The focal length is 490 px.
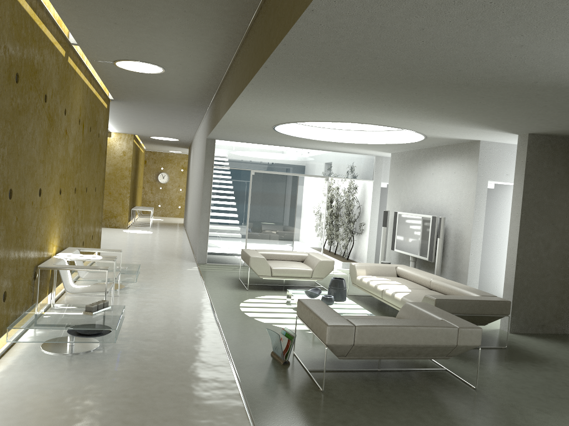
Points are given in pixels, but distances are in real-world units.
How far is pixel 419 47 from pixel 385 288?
434 centimetres

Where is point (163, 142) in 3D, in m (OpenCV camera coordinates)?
(-4.80, -2.79, 19.56)

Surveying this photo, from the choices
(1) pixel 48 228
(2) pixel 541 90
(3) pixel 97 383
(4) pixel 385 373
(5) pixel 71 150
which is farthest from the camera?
(5) pixel 71 150

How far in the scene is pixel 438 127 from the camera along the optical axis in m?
6.65

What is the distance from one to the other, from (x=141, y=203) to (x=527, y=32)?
23585mm

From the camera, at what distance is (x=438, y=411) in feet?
12.9

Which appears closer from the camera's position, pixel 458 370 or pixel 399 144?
pixel 458 370

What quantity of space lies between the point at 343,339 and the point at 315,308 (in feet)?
1.91

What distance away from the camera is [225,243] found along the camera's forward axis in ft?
35.3

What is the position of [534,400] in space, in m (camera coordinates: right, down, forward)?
(2.20, 1.65, 4.33)

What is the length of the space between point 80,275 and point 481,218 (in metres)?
5.88

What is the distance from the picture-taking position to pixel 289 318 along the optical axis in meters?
6.54

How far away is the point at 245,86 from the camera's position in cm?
510

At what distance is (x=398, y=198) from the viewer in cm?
1017

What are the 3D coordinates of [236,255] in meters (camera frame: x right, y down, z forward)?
(-1.06, 0.93, 10.84)

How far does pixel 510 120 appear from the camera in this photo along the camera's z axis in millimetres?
5752

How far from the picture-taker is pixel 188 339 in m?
5.27

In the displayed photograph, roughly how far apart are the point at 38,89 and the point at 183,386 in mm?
3228

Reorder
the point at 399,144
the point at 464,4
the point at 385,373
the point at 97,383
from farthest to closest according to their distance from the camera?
the point at 399,144 > the point at 385,373 > the point at 97,383 > the point at 464,4

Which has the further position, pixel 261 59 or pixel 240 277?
pixel 240 277

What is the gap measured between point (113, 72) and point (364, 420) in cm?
631

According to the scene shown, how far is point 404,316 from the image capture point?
5203mm

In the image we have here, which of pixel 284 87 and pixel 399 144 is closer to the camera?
pixel 284 87
